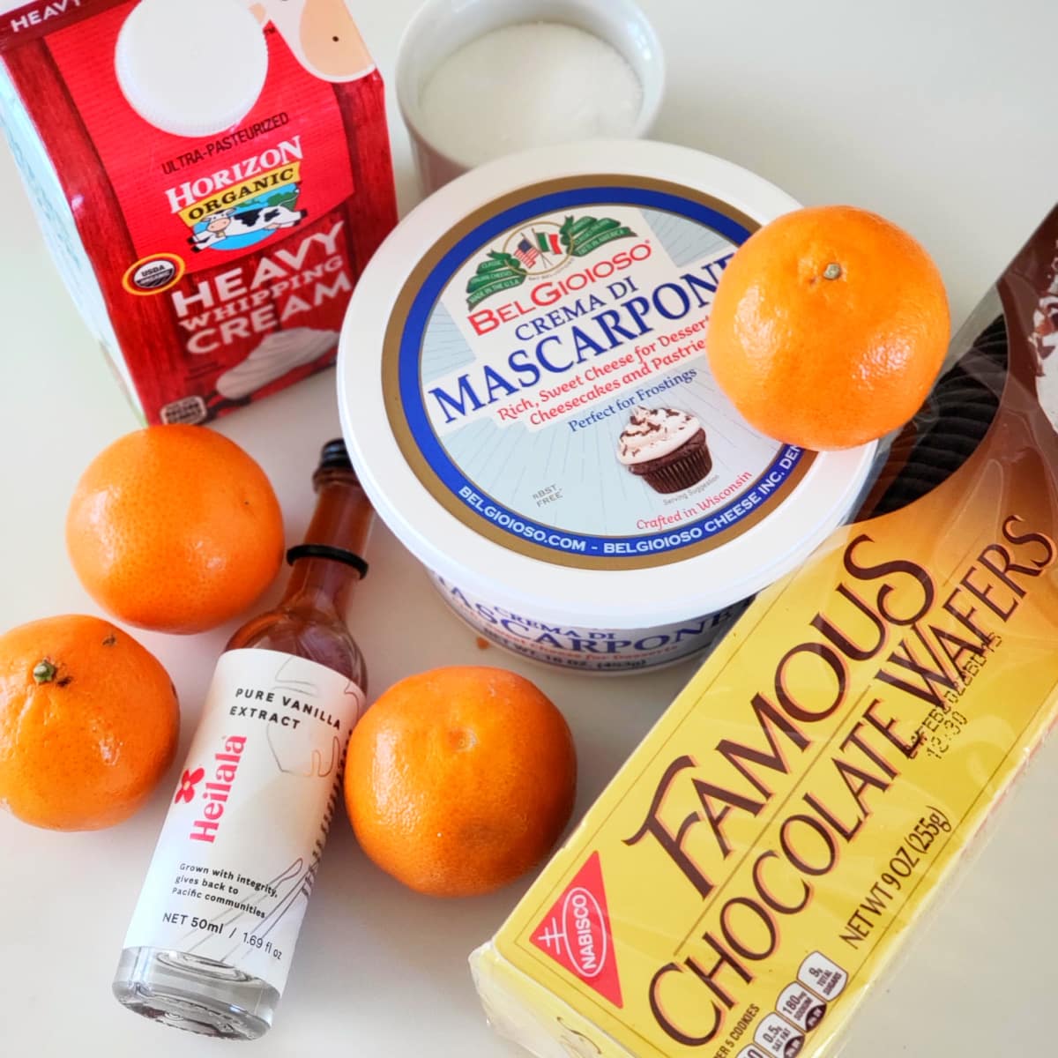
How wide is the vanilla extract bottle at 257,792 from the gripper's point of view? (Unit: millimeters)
32 millimeters or so.

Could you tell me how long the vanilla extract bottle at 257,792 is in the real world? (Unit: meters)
That's around 0.13 meters.

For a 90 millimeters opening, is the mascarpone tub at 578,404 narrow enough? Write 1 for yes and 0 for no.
0

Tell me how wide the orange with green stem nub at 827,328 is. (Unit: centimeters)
5 centimeters or so.

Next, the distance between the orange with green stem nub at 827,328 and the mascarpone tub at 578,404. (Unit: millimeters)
approx 67 millimeters

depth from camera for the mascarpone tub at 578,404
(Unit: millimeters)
About 411 millimeters from the camera.

